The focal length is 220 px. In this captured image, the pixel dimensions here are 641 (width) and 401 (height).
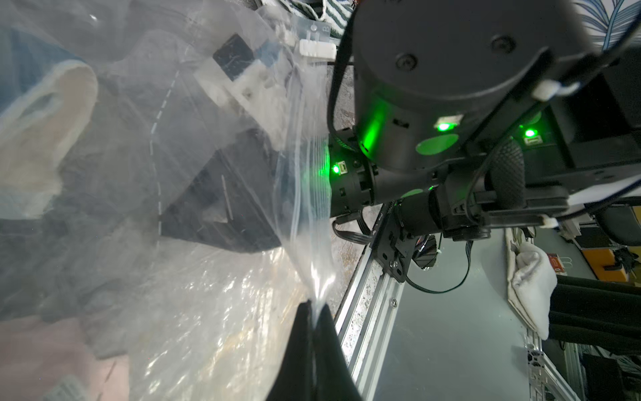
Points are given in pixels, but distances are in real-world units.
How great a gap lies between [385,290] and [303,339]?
287mm

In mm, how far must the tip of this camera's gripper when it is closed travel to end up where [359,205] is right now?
105

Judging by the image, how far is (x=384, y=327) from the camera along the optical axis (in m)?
0.306

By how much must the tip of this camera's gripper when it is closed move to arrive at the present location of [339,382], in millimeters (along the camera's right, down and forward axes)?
(6, -4, -37)

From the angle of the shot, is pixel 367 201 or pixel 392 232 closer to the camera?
pixel 367 201

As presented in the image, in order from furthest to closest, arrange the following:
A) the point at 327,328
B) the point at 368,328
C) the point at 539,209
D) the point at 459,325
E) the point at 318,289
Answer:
the point at 459,325 → the point at 368,328 → the point at 539,209 → the point at 318,289 → the point at 327,328

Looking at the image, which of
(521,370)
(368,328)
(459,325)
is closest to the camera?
(368,328)

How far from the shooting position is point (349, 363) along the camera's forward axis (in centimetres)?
26.6

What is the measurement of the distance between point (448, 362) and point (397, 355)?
0.124 meters

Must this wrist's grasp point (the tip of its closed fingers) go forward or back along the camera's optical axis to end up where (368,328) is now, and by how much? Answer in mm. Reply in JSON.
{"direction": "forward", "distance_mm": 197}

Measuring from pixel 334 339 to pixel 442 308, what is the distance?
0.405m

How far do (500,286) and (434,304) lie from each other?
0.911 ft

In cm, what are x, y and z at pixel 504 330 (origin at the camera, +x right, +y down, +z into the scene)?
(40.5, 28.2, 48.2)

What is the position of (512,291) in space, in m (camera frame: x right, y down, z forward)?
(0.475, 0.227, 0.541)

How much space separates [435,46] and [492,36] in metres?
0.016

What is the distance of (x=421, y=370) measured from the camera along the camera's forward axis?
323mm

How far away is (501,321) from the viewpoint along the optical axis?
0.485 m

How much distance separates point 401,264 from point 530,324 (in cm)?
49.4

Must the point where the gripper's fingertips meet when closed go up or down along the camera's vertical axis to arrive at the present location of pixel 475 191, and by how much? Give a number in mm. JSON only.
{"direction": "up", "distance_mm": 50}

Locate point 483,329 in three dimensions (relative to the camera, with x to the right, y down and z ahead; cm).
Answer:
(32.8, 25.5, 44.0)

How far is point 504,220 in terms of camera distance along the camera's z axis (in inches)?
6.28

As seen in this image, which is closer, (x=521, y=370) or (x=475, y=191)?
(x=475, y=191)

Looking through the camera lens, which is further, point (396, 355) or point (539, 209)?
point (396, 355)

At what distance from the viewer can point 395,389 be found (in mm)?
291

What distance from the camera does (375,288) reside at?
0.316m

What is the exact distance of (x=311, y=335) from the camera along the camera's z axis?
0.246 ft

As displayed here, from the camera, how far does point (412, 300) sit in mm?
350
